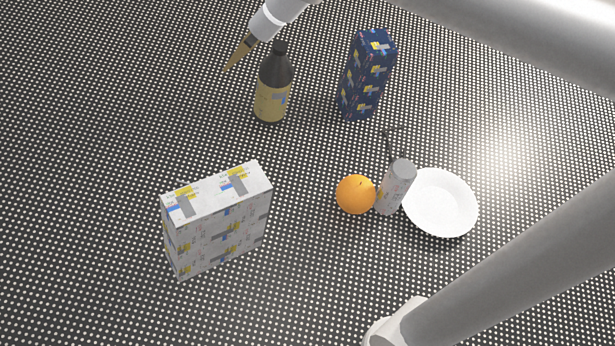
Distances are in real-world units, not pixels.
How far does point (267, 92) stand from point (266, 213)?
0.953 ft

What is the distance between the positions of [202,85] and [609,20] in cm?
94.6

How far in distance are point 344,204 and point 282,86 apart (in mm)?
264

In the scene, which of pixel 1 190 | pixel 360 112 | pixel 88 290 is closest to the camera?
pixel 88 290

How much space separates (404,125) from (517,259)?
719 mm

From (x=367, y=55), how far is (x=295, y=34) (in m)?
0.346

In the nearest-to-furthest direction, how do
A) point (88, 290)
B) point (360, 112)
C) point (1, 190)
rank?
point (88, 290)
point (1, 190)
point (360, 112)

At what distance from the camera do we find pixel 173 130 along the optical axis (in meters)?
1.161

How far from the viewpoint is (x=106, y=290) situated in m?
0.957

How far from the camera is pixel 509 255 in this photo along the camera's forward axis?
0.591 meters

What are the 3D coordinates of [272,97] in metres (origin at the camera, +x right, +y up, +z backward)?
(-0.071, 0.153, -1.131)

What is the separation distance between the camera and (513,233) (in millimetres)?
1161

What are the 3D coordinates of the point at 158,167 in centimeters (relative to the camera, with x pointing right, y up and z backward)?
(-29.4, 1.2, -110.8)

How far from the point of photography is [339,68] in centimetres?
134.0

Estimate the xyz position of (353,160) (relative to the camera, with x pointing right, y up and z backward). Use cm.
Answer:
(9.9, 2.7, -119.7)

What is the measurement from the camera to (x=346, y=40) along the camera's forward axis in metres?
1.397

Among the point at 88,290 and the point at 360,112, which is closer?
the point at 88,290

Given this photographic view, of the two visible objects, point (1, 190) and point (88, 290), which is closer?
point (88, 290)

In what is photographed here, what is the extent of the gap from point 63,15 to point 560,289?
1190 mm

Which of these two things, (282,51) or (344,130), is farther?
(344,130)

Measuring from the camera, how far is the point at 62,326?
2.996 feet

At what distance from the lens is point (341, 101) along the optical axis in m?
1.249

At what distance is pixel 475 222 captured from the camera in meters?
1.135
